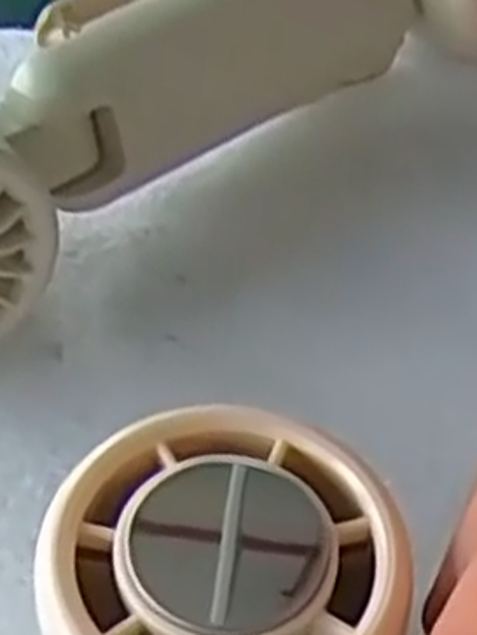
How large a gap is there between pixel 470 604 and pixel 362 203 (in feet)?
0.558

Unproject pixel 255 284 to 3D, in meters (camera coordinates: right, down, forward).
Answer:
(0.004, -0.008, 0.299)

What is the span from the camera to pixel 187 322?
0.292 metres

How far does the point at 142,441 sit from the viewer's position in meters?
0.192

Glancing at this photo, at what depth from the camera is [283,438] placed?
193 millimetres

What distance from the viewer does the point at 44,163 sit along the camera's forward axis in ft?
0.944

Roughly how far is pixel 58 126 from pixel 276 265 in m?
0.061

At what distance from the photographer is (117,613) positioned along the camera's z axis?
0.174m

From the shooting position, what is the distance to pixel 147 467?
0.191 m

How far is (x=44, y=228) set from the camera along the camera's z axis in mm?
274

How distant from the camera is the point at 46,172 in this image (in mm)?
289

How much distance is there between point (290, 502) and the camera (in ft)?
0.606

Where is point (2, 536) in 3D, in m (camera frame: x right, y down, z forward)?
(-0.047, 0.044, 0.246)

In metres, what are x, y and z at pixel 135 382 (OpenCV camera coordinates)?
(-0.023, 0.015, 0.278)

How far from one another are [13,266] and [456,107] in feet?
0.473
